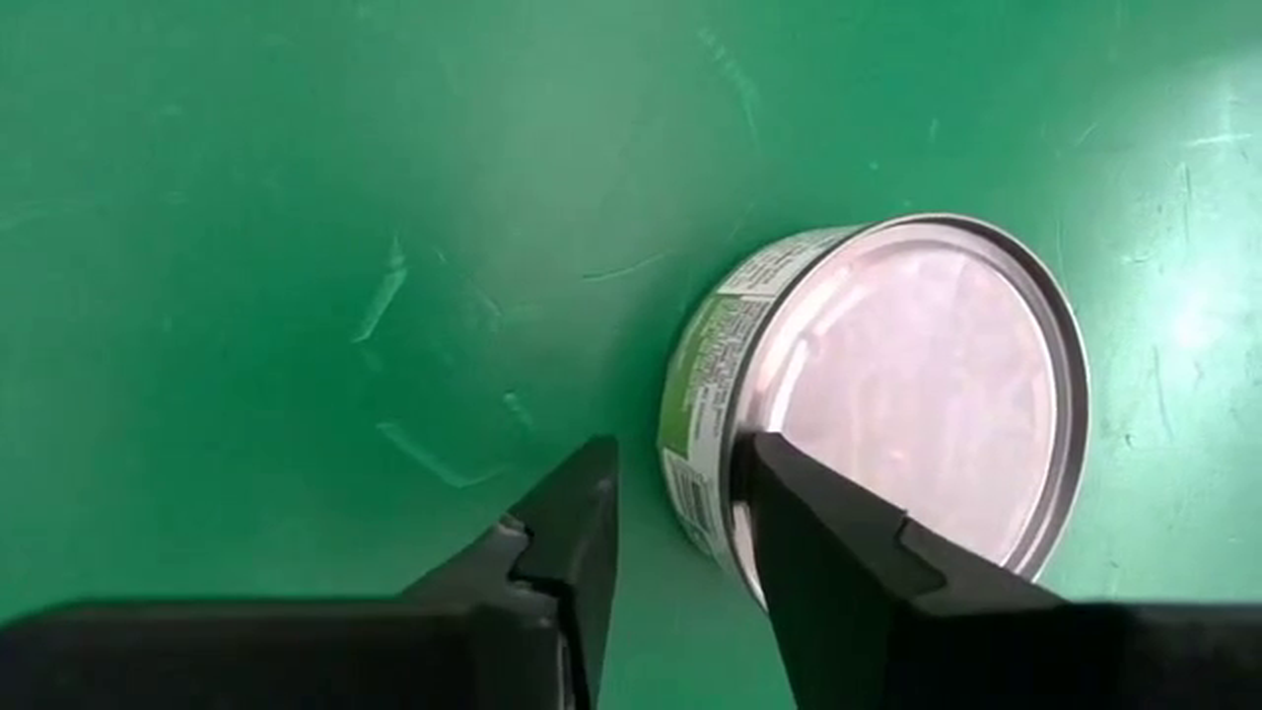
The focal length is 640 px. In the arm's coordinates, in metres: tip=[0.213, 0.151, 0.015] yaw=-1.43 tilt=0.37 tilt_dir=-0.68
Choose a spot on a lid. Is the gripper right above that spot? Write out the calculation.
Lid: at (791, 426)
Spot straight below the gripper: (693, 464)
Offset right in the picture ≈ 0.012 m
Offset up in the picture ≈ 0.008 m
Picture right, in the arm's axes = (cos(yaw), sin(yaw)) = (cos(-1.43), sin(-1.43)) = (0.140, -0.990)
Picture up, in the arm's axes = (-sin(yaw), cos(yaw)) = (0.990, 0.140)
Move = offset right × picture right + offset up × picture up = 0.012 × (0.140, -0.990) + 0.008 × (0.990, 0.140) = (0.010, -0.011) m
Goal = tip + move = (0.213, 0.151) + (0.010, -0.011) = (0.223, 0.140) m
Length of the move = √(0.010² + (-0.011)²) = 0.015 m
Lined up (within 0.02 m)? 0.015 < 0.02, so yes
